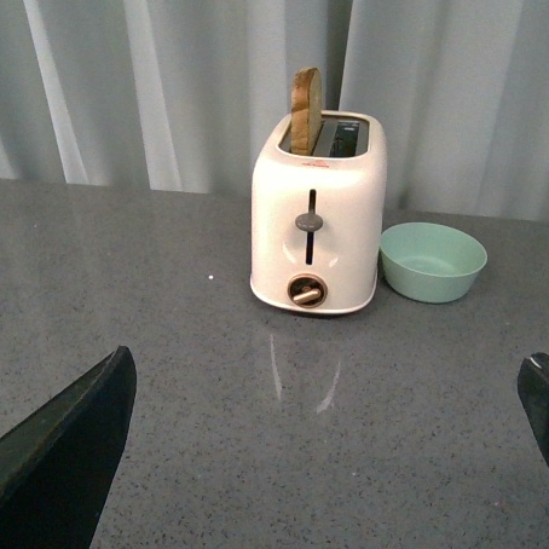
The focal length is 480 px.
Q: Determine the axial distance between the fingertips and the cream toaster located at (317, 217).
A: Approximately 31.0 cm.
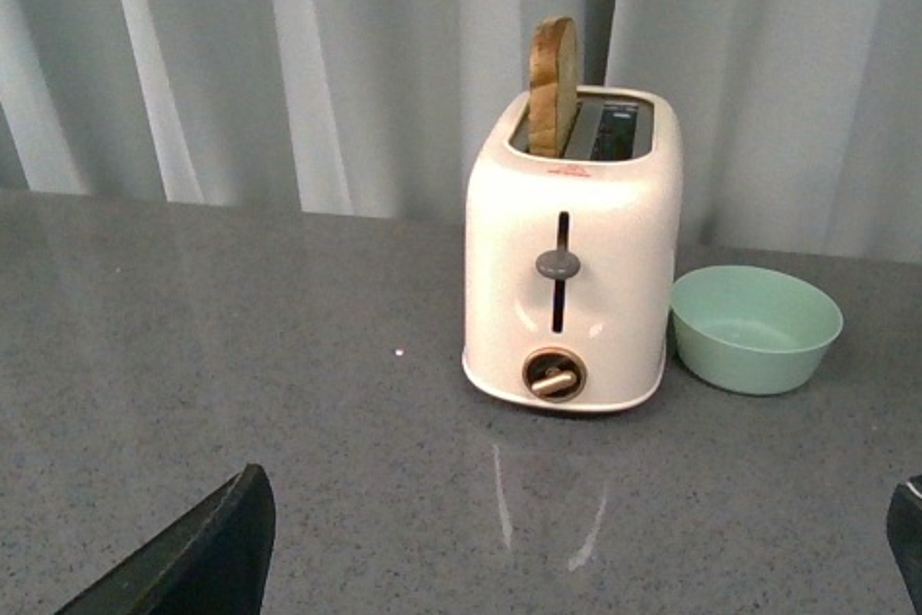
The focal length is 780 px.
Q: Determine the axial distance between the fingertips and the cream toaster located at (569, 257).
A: Approximately 31.1 cm.
